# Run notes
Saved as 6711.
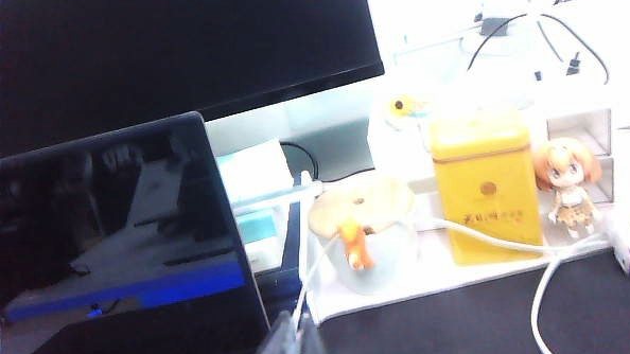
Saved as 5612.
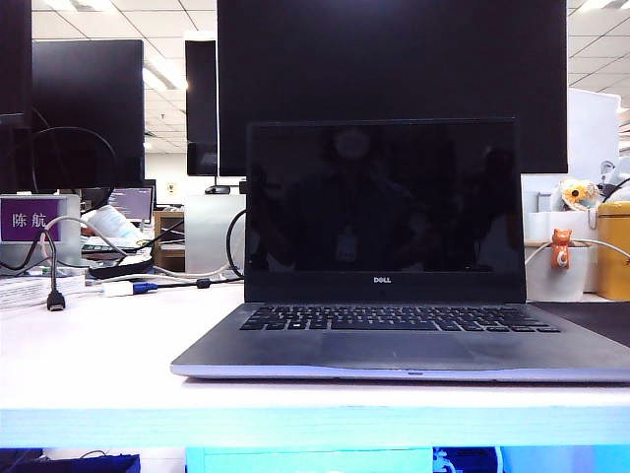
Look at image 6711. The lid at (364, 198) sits 373 mm from the gripper's fingertips.
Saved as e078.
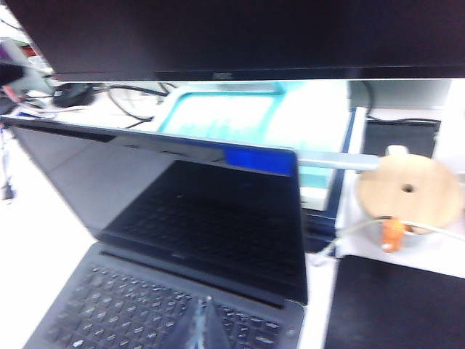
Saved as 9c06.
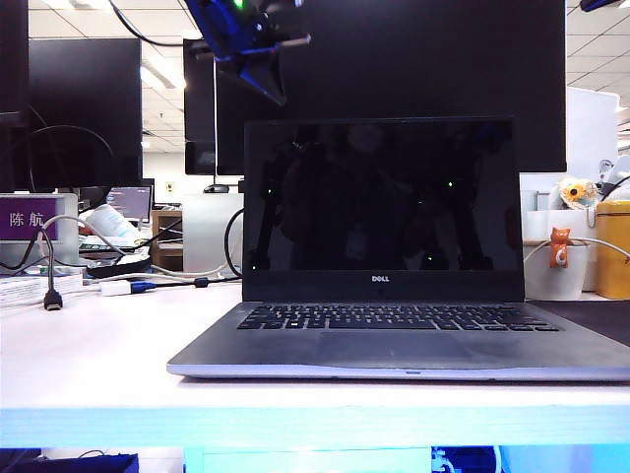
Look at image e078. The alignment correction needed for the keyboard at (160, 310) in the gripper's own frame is 87 mm to the left and 265 mm down.
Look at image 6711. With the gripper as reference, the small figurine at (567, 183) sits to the right.
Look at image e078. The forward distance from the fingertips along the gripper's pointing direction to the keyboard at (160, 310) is 189 mm.
